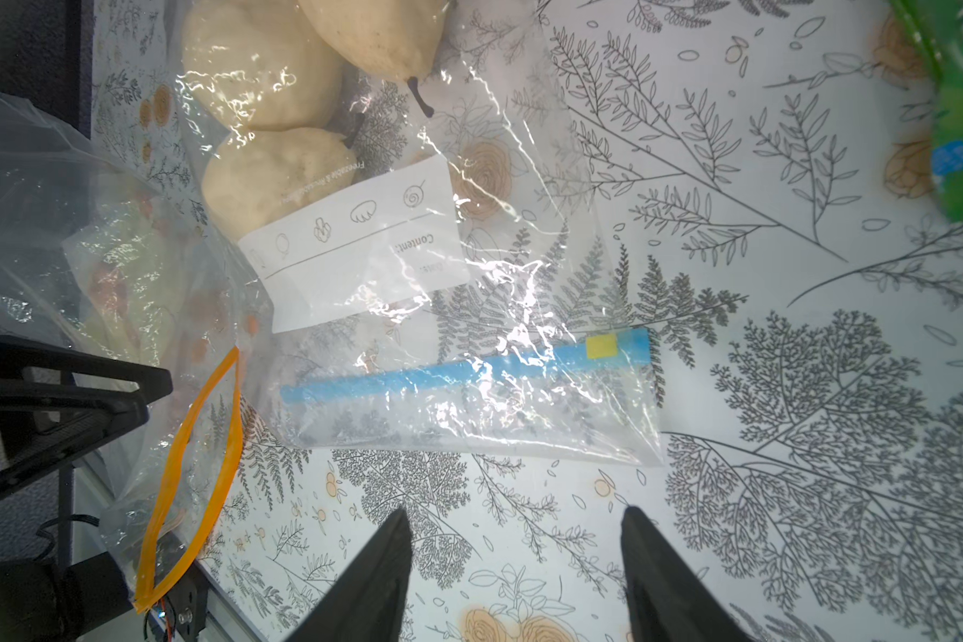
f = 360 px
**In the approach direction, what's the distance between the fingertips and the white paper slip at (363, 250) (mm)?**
About 146mm.

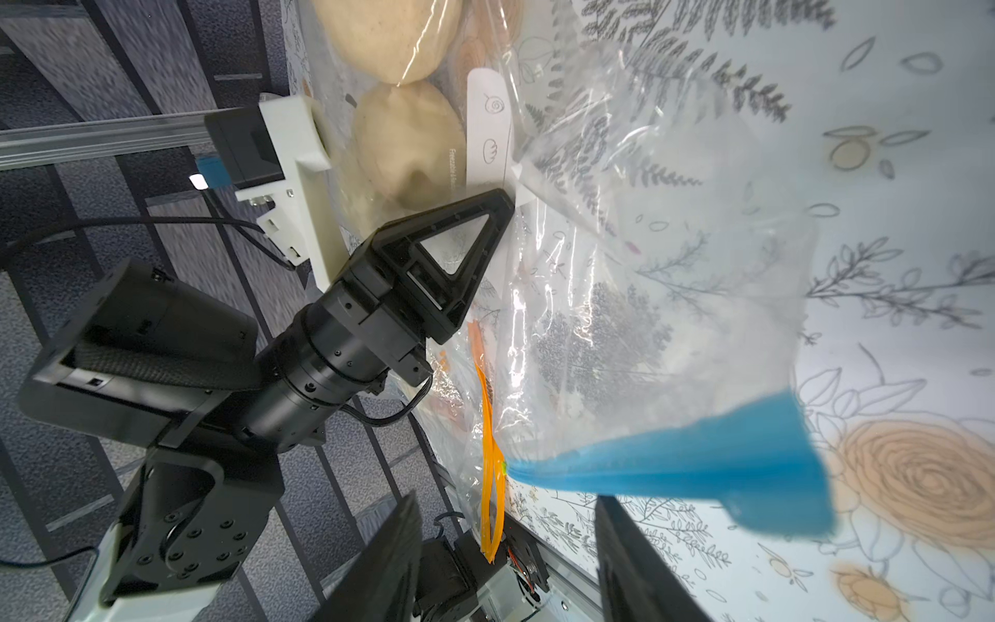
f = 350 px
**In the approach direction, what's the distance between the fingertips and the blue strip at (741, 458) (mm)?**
About 46mm.

